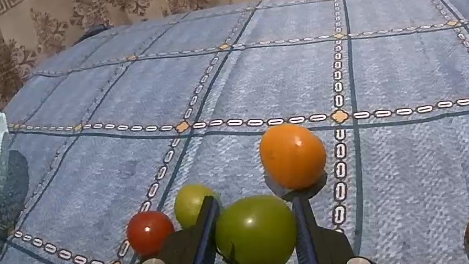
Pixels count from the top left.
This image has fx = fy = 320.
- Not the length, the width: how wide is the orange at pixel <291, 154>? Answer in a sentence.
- To grasp the orange at pixel <291, 154>, the gripper must open about 3.8 cm.
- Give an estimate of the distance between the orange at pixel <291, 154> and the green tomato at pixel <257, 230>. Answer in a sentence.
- In the real scene, the orange at pixel <291, 154> and the green tomato at pixel <257, 230> are separated by 7.9 cm, point to point.
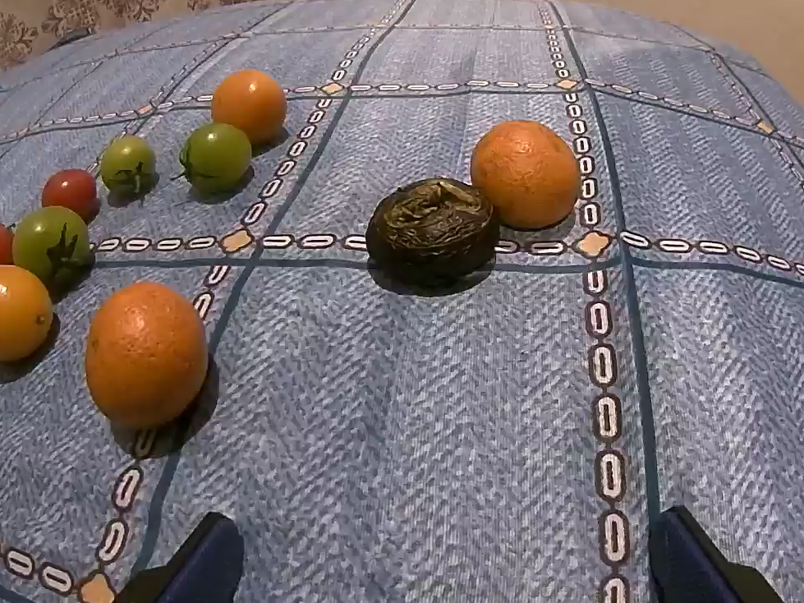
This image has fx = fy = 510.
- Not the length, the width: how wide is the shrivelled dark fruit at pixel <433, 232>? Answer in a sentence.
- To grasp the shrivelled dark fruit at pixel <433, 232>, the gripper must open about 4.0 cm.
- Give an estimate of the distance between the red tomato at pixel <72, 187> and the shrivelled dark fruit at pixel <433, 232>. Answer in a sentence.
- In the real scene, the red tomato at pixel <72, 187> and the shrivelled dark fruit at pixel <433, 232> are separated by 17.1 cm, point to point.
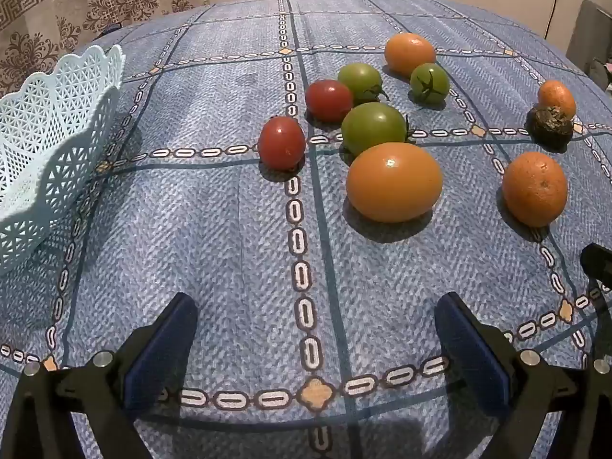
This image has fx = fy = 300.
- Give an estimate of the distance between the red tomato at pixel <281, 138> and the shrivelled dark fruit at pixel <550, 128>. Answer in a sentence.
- In the real scene, the red tomato at pixel <281, 138> and the shrivelled dark fruit at pixel <550, 128> are separated by 19.1 cm, point to point.
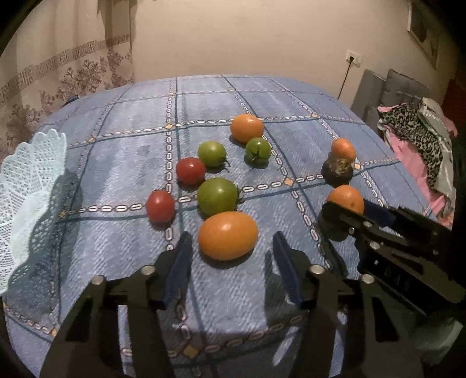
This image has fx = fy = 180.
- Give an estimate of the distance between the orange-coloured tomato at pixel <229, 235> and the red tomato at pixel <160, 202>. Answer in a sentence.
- In the real scene, the orange-coloured tomato at pixel <229, 235> and the red tomato at pixel <160, 202> are separated by 6.0 cm, point to point.
